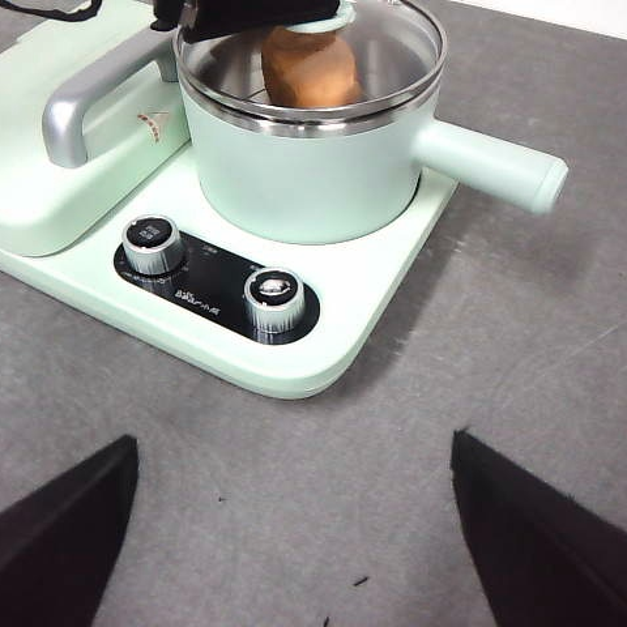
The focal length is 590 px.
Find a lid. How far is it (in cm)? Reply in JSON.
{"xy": [311, 68], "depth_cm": 34.5}
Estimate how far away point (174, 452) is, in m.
0.343
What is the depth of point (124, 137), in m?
0.382
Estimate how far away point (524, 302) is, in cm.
41.0
